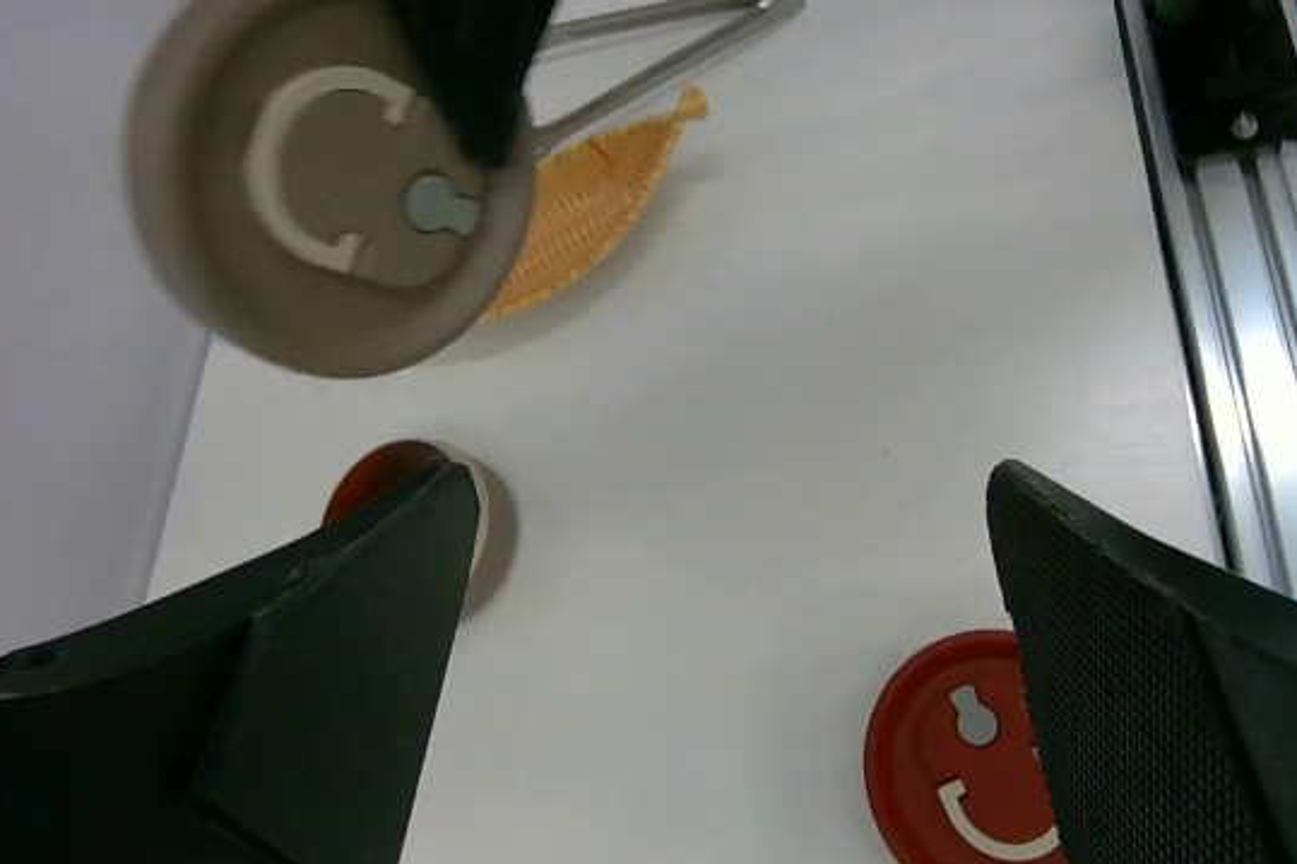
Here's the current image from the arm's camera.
**Measure the width of the beige round lid at <311, 210> from the image. Measure in cm. Tell me briefly.**
Around 11.4 cm across.

**Which is more close to camera, the orange woven dish at <595, 191> or the beige round lid at <311, 210>? Tell me briefly.**
That's the beige round lid.

